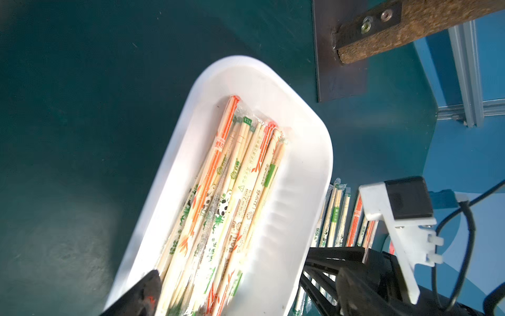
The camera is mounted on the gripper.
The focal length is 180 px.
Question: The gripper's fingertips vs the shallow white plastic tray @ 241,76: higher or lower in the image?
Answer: In the image, the gripper's fingertips appear lower than the shallow white plastic tray @ 241,76.

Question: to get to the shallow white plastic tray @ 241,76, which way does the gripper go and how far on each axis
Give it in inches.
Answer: The shallow white plastic tray is 0.3 inches to the left, 3.3 inches up and 3.9 inches forward.

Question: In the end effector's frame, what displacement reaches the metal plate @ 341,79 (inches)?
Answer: 5.7 inches to the right, 3.0 inches up and 9.6 inches forward to get there.

